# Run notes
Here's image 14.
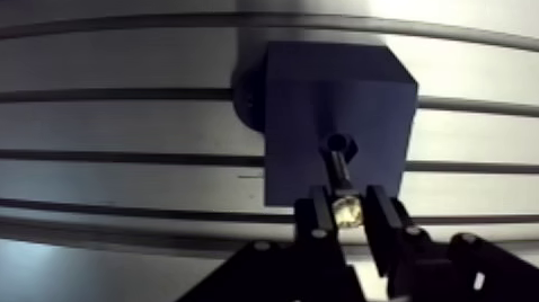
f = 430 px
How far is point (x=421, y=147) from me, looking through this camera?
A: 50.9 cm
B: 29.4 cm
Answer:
B: 29.4 cm
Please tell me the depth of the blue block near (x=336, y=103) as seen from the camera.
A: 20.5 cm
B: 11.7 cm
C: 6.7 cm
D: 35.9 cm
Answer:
A: 20.5 cm
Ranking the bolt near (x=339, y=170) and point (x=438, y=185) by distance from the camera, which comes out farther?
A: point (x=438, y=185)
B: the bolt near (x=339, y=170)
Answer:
A: point (x=438, y=185)
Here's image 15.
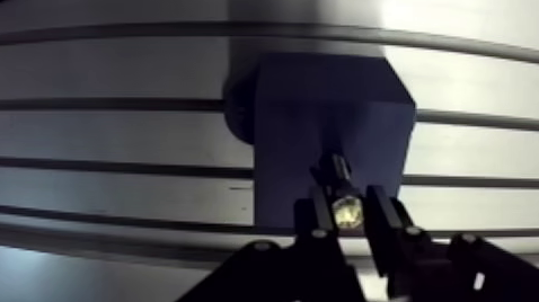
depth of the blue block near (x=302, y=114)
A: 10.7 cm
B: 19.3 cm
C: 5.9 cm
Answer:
B: 19.3 cm
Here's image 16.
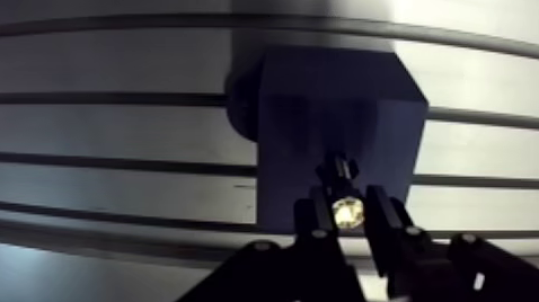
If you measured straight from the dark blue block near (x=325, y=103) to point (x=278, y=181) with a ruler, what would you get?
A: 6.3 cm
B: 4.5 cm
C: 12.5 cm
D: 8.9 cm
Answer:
B: 4.5 cm
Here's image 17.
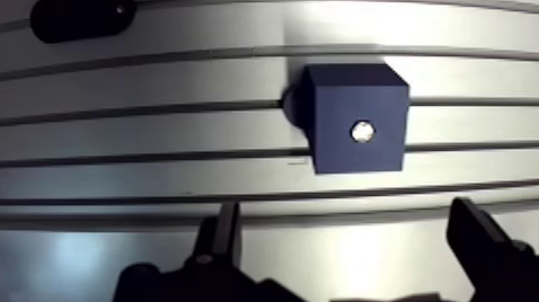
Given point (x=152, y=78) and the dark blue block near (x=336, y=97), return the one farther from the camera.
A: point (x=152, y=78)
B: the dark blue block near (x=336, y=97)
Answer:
A: point (x=152, y=78)
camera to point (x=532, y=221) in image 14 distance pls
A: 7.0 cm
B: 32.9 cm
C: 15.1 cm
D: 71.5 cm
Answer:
B: 32.9 cm
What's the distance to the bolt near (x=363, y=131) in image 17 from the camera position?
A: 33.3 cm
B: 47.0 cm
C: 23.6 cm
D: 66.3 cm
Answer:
A: 33.3 cm
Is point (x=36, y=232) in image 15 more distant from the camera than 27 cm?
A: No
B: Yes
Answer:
B: Yes
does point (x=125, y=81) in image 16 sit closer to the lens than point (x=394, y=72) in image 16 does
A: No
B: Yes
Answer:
A: No
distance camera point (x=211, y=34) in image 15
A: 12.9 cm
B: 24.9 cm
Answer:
B: 24.9 cm
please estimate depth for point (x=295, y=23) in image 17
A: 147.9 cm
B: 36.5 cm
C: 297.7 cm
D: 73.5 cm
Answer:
B: 36.5 cm
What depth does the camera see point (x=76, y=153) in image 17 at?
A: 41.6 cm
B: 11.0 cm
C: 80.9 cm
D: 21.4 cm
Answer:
A: 41.6 cm
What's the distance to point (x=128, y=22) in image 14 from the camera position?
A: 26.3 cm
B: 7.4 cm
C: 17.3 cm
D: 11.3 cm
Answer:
A: 26.3 cm
